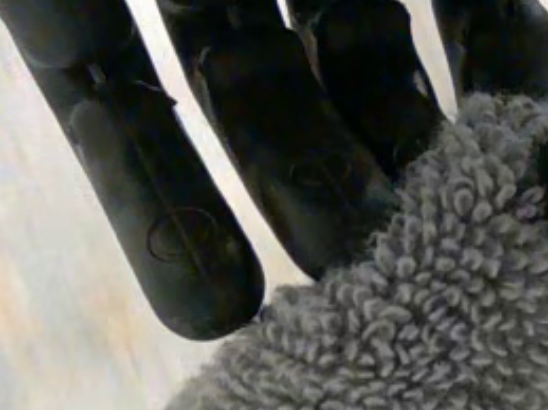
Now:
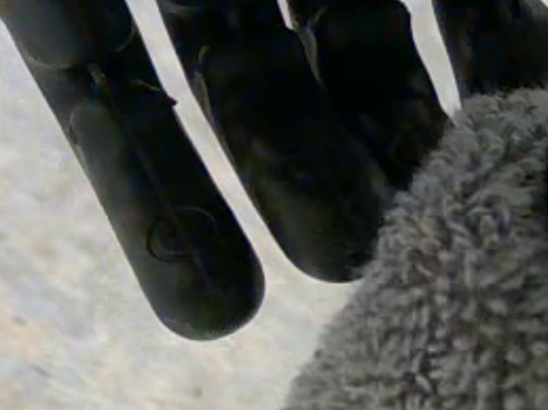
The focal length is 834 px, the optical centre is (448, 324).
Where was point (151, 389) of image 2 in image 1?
out of view
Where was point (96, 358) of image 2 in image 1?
out of view
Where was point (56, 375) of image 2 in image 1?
out of view
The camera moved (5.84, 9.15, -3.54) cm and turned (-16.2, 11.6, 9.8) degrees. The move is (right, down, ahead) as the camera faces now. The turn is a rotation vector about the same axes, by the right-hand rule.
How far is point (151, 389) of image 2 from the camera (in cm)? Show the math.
In image 1: out of view, so can't triangulate
Depth ~ 55.7 cm
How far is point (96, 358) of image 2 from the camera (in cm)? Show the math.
In image 1: out of view, so can't triangulate
Depth ~ 54.1 cm
